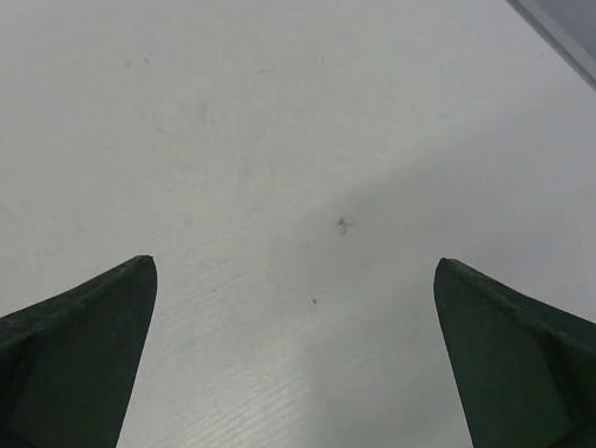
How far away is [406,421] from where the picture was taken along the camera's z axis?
0.244m

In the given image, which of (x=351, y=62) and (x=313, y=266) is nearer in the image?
(x=313, y=266)

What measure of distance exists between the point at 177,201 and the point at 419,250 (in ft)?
0.542

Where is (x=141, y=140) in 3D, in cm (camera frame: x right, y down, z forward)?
(-11.8, -6.3, 34.8)

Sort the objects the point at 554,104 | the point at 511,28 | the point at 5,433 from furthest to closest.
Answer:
the point at 511,28
the point at 554,104
the point at 5,433

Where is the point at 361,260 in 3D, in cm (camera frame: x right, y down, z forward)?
(3.8, 2.2, 28.0)

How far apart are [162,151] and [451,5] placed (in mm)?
240

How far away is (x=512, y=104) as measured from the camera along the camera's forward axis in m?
0.298

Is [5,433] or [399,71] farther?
[399,71]

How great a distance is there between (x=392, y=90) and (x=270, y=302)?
166mm

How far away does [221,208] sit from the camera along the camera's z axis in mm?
313

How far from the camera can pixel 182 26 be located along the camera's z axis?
0.384 m

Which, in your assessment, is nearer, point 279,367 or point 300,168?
point 279,367

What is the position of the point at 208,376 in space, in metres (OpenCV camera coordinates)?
(-0.052, 0.089, 0.274)

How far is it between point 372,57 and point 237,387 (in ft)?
0.790

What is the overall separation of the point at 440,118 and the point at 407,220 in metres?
0.076

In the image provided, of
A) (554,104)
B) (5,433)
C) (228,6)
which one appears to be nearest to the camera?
(5,433)

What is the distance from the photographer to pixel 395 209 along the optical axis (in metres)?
0.288

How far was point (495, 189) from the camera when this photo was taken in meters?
0.279

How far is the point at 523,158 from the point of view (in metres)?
0.283

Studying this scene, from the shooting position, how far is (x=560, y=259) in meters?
0.257

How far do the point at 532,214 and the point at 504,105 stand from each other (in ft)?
0.254

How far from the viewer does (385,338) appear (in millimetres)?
261
